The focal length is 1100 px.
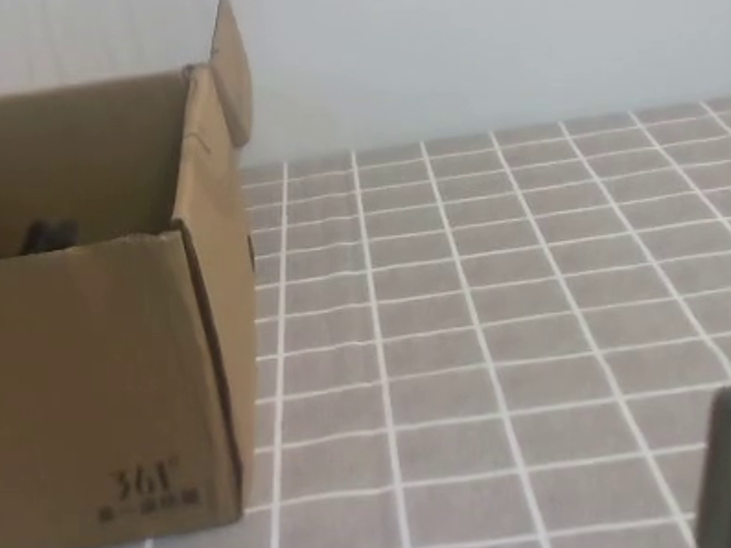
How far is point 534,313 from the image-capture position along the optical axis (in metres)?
0.546

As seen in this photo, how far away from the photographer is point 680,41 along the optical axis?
752 millimetres

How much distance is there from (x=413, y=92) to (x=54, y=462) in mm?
430

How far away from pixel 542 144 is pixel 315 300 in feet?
0.797

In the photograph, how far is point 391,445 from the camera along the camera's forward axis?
0.461 m

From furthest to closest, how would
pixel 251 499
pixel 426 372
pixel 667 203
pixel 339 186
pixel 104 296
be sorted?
pixel 339 186 > pixel 667 203 > pixel 426 372 > pixel 251 499 > pixel 104 296

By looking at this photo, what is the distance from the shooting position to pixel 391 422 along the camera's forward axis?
476 mm

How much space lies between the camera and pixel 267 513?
43.0cm

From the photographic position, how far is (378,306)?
1.877 ft

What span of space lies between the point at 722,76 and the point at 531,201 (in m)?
0.196

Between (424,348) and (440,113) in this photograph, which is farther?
(440,113)

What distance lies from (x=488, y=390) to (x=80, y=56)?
1.297 ft

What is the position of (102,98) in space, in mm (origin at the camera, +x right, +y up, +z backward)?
(-131, 88, -550)

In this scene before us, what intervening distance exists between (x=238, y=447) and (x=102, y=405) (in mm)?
54

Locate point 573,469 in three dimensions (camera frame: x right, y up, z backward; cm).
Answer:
(8.1, -7.6, -43.2)

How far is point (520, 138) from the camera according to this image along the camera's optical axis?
768 millimetres

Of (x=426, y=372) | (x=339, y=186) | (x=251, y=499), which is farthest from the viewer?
(x=339, y=186)

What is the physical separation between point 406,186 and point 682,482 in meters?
0.341

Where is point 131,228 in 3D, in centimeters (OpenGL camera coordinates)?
(-12.2, 2.4, -57.6)

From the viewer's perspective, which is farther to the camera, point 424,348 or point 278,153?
point 278,153

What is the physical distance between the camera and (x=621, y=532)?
1.303 feet

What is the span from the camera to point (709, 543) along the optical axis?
117 millimetres

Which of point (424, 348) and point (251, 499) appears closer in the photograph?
point (251, 499)
